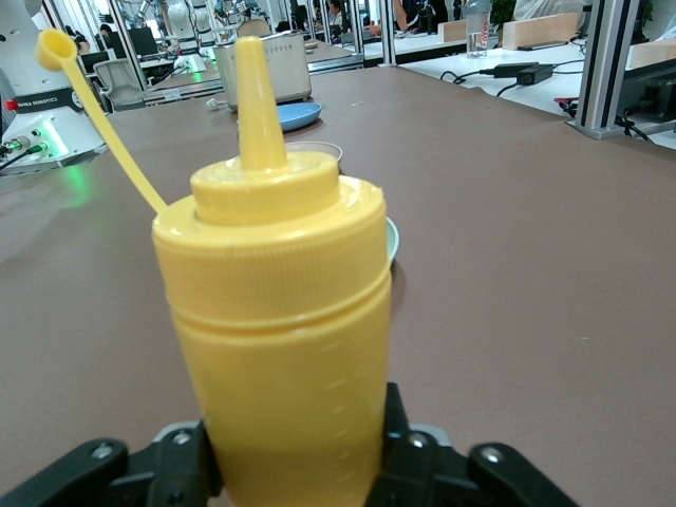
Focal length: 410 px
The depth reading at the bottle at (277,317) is 0.078 metres.
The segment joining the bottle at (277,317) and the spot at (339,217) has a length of 0.023 metres.
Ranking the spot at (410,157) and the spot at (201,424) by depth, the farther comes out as the spot at (410,157).
